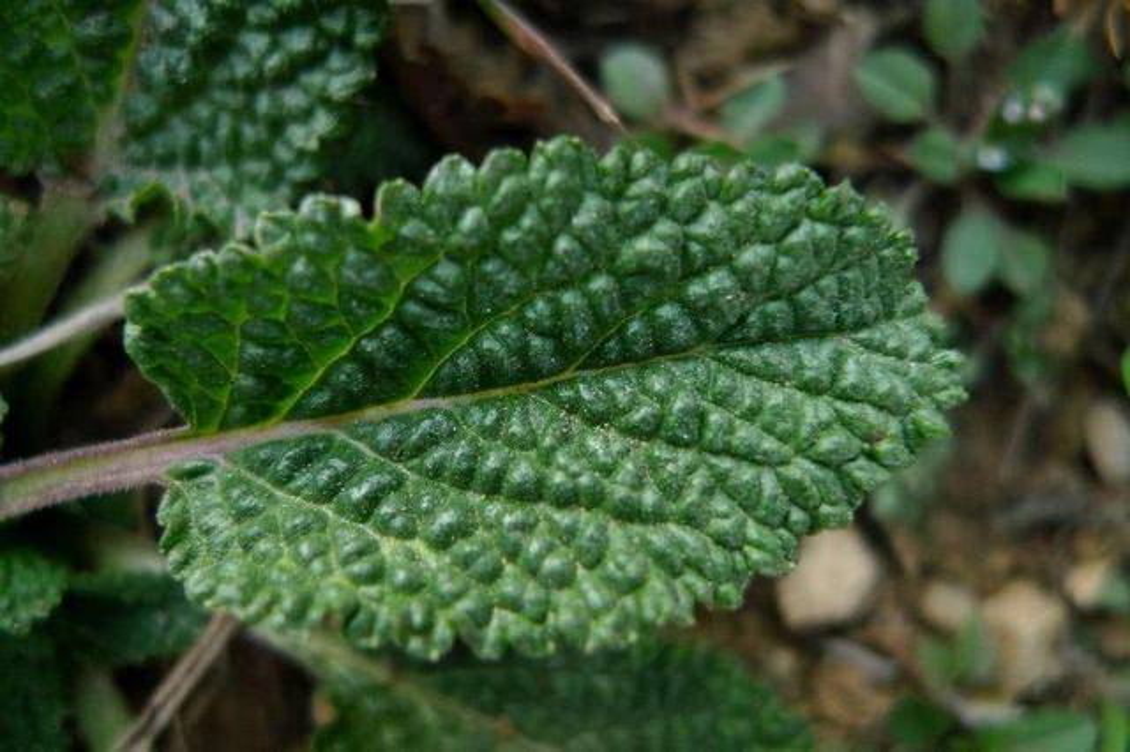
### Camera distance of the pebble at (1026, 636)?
20.5 centimeters

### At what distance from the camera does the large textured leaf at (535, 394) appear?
15.7 centimeters

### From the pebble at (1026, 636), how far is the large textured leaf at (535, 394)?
7.4 centimeters

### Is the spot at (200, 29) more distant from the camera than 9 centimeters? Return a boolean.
true

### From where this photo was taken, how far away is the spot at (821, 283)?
15.4 centimeters

